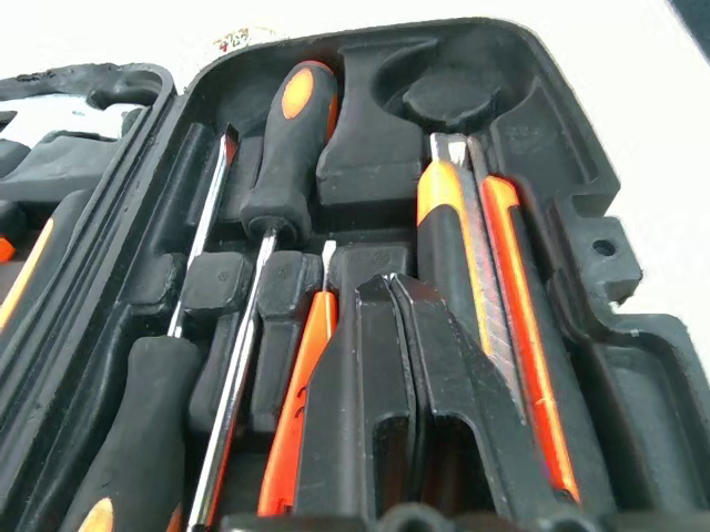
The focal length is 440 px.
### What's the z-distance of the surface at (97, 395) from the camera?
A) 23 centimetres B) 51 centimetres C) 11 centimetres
C

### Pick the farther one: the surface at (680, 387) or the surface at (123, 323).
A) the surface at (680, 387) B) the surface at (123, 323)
B

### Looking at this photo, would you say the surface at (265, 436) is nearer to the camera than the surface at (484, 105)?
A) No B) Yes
B

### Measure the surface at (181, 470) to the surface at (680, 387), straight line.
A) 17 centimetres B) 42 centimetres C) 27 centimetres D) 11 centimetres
D

